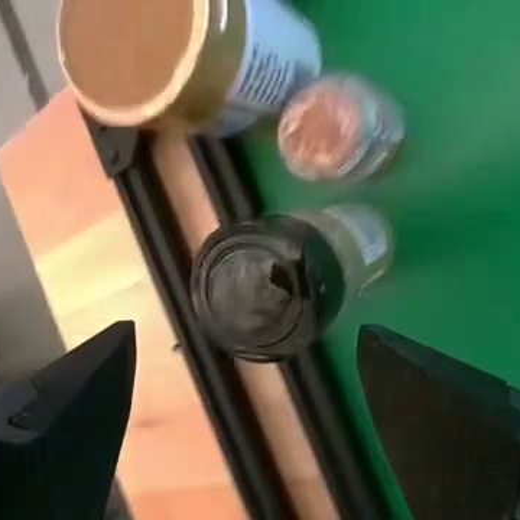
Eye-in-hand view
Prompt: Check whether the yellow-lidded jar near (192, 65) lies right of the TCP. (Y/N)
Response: N

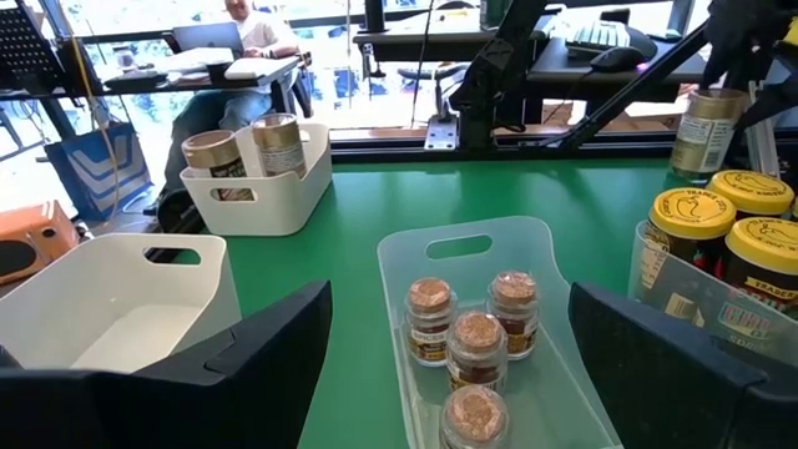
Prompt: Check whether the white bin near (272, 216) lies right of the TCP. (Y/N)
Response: N

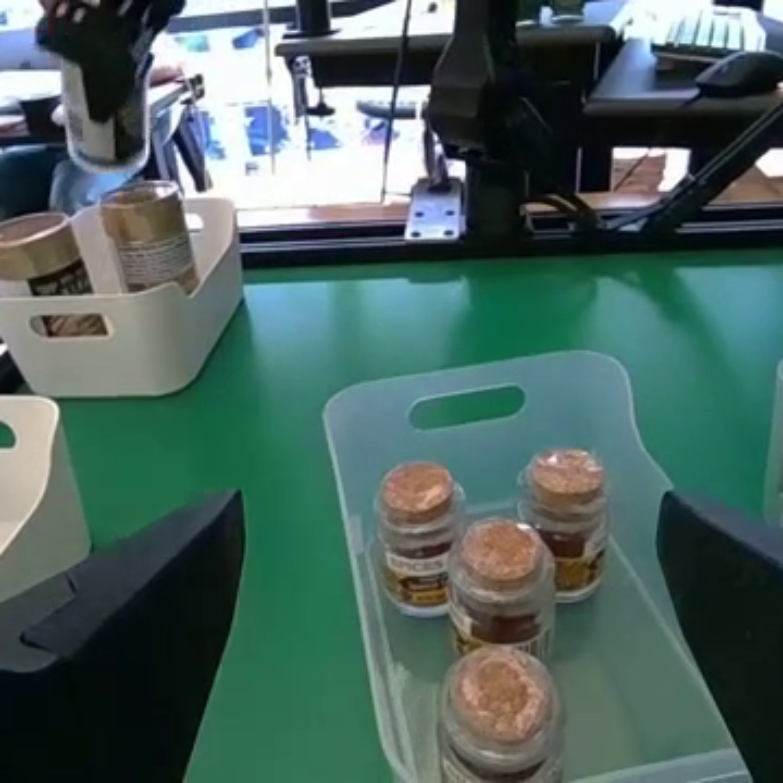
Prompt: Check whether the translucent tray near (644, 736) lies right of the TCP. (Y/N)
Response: Y

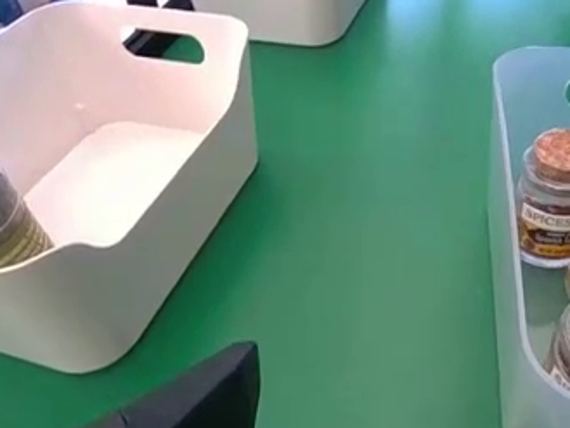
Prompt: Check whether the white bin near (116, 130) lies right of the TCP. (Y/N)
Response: N

